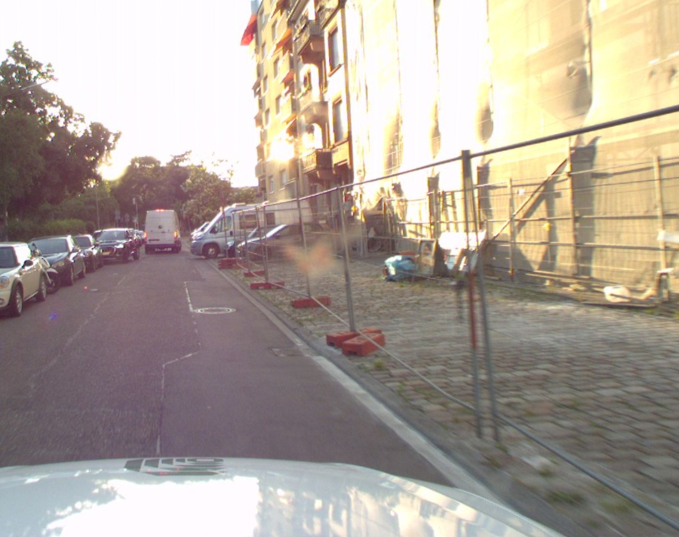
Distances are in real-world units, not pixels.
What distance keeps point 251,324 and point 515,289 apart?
16.0 ft

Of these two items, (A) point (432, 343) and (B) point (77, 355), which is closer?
(B) point (77, 355)

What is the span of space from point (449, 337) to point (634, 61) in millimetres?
7433

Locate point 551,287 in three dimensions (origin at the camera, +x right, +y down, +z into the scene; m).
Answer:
(3.28, 0.28, 11.62)

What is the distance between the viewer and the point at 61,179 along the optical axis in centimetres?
3381

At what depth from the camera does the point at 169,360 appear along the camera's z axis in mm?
6973

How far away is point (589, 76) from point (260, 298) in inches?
313

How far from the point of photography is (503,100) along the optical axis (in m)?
16.9

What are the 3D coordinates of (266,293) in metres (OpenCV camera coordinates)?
(-1.75, 0.56, 13.97)

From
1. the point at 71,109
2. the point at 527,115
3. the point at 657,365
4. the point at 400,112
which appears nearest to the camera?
the point at 657,365

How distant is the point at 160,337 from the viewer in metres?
8.38

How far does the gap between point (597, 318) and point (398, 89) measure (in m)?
11.9

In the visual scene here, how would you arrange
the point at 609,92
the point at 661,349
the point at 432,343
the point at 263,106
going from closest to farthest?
the point at 661,349, the point at 432,343, the point at 609,92, the point at 263,106

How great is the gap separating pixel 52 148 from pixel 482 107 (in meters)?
25.7

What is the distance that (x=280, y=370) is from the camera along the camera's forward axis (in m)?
6.79

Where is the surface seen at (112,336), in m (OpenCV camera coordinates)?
(-3.28, 1.01, 8.38)

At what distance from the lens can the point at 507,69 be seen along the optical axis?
13838mm

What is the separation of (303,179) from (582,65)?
87.4ft

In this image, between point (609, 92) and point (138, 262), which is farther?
point (138, 262)

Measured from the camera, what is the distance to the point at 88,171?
33.8 meters

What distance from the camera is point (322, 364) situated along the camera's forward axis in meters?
7.11

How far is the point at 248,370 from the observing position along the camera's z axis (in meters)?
6.70

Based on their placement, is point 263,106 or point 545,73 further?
point 263,106
